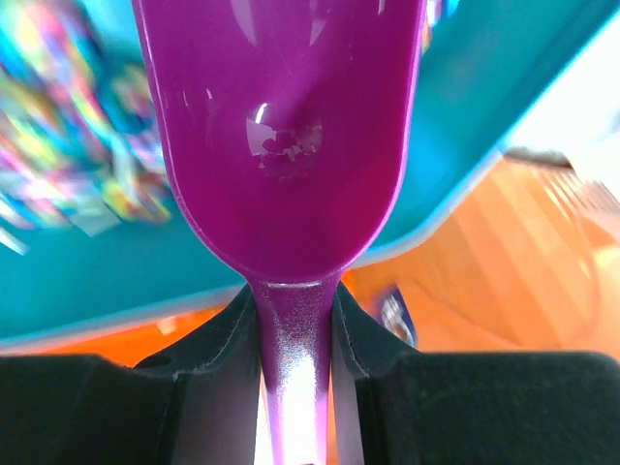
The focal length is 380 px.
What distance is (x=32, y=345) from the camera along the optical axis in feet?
0.496

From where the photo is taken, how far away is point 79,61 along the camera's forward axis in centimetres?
10.4

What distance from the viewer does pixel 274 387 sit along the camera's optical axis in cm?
11.9

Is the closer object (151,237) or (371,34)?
(371,34)

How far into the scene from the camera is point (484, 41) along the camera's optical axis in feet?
0.383

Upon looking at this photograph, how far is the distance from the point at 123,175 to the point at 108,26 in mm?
58

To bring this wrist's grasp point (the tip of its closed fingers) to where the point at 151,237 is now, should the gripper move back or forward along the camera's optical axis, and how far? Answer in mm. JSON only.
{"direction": "forward", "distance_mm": 26}

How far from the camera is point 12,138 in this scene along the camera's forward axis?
4.44 inches

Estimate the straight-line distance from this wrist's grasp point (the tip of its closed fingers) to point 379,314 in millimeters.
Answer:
117

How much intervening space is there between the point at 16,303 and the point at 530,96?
7.88 inches

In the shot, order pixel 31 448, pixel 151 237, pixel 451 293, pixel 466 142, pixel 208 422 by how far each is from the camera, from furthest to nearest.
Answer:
1. pixel 451 293
2. pixel 151 237
3. pixel 466 142
4. pixel 208 422
5. pixel 31 448

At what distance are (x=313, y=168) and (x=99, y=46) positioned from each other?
0.068 m

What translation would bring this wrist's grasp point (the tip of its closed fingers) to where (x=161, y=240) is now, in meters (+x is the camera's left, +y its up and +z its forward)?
(0.064, 0.017, 0.026)

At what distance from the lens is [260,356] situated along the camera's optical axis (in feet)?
0.379

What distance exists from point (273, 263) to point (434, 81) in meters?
0.090

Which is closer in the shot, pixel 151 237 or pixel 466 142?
pixel 466 142

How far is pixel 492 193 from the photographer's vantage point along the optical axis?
0.219 meters

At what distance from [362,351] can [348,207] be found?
0.045 metres

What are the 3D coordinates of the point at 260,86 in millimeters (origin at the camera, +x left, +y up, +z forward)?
(15, 41, 106)

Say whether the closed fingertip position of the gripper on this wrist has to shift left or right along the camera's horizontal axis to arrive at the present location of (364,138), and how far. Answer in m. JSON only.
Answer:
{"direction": "right", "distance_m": 0.021}

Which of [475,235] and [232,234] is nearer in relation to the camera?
[232,234]

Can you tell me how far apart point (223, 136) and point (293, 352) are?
0.218 ft

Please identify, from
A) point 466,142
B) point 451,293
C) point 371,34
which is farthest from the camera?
point 451,293

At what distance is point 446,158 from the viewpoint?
0.450 ft

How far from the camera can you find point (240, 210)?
0.110 meters

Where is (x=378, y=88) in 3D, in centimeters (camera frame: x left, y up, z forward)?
(-1.8, 3.9, 10.3)

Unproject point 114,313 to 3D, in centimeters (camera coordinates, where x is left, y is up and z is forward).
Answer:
(8.3, -3.3, 15.9)
